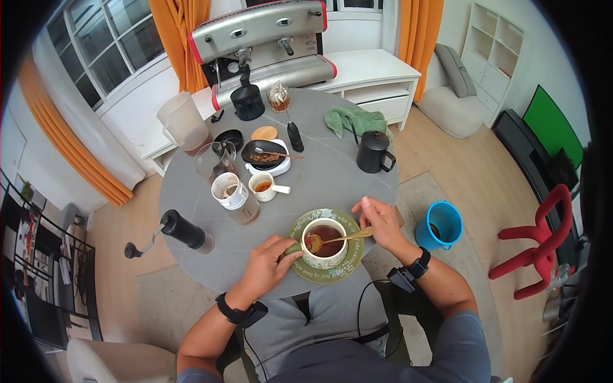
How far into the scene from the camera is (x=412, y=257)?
324 millimetres

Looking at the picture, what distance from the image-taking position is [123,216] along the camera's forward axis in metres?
1.24

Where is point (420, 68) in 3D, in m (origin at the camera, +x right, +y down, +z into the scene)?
(1.055, -1.035, 1.159)

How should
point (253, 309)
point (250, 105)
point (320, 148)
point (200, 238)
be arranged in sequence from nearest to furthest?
1. point (253, 309)
2. point (200, 238)
3. point (320, 148)
4. point (250, 105)

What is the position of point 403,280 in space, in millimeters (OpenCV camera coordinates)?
(228, 189, 340)

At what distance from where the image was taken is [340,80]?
35.82 inches

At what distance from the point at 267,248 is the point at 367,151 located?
34.0cm

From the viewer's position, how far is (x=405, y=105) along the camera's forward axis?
1169mm

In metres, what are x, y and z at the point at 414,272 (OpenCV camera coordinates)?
(0.243, 0.166, 0.322)

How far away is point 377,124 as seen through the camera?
56.0 centimetres

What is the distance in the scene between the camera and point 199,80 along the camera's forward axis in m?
1.01

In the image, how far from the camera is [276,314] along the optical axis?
0.48m

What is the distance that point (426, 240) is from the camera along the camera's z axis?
0.93 meters

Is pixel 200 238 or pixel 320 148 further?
pixel 320 148

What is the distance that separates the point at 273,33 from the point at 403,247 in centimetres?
91.1

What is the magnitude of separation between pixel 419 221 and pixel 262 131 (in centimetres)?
102.6

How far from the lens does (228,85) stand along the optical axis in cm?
78.6

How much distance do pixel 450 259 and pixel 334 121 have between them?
103.0 centimetres

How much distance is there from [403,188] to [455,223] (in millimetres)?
465

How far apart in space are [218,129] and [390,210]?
67.0 centimetres

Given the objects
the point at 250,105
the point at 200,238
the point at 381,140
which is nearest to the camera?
the point at 200,238

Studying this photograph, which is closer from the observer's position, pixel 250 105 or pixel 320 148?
pixel 320 148

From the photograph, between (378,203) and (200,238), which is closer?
(378,203)
